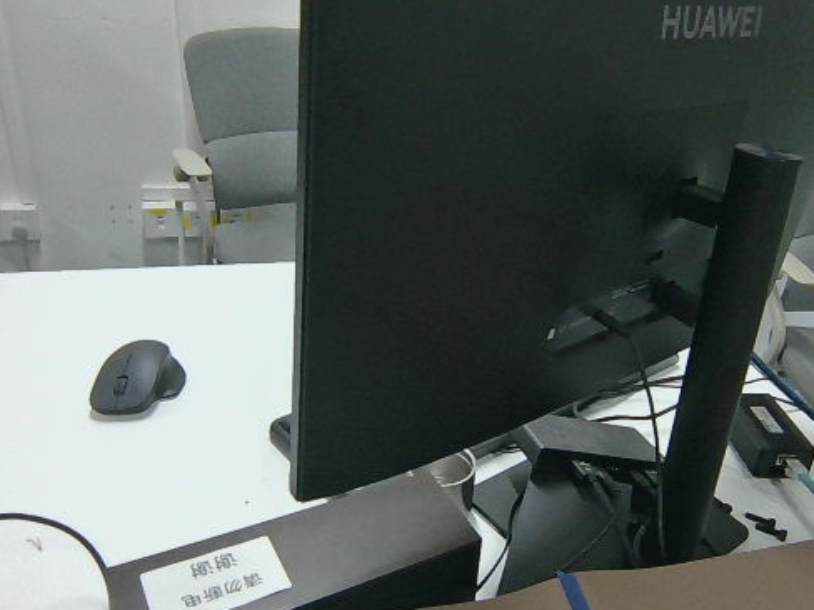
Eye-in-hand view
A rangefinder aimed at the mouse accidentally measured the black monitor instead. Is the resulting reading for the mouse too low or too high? too low
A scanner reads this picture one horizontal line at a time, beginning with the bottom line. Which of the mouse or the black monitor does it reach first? the mouse
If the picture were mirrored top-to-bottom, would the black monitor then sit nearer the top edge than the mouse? no
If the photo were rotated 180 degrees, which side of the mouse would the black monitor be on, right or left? left
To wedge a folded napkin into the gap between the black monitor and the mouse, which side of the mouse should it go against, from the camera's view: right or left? right
